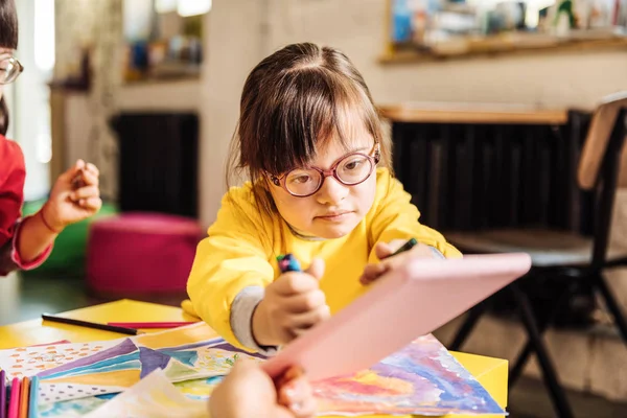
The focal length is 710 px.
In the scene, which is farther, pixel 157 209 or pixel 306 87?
pixel 157 209

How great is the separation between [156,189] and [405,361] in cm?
356

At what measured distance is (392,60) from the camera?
2.58m

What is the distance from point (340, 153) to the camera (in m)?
0.75

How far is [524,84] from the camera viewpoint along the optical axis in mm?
2201

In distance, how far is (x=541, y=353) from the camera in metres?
1.51

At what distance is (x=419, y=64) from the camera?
2498 millimetres

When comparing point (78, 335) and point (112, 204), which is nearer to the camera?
point (78, 335)

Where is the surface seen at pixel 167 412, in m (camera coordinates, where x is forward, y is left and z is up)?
(0.60, 0.12, -0.17)

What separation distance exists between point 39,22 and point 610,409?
5.45 meters

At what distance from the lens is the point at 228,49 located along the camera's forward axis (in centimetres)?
351

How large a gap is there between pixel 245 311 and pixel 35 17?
19.5 feet

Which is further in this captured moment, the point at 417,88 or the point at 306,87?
the point at 417,88

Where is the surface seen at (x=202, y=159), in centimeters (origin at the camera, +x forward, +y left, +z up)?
(373, 58, 26)

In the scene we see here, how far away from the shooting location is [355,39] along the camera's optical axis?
2.76 metres

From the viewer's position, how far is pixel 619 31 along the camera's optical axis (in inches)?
76.8

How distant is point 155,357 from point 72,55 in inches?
191

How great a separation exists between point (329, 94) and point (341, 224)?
141 millimetres

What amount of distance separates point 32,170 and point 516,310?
15.8 ft

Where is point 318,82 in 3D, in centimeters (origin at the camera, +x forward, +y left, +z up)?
(78, -1, 14)

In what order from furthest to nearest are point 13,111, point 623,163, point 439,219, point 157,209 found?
point 13,111 → point 157,209 → point 439,219 → point 623,163

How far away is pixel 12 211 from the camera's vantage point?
1070 millimetres

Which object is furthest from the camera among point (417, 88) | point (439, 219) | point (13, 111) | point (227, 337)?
point (13, 111)
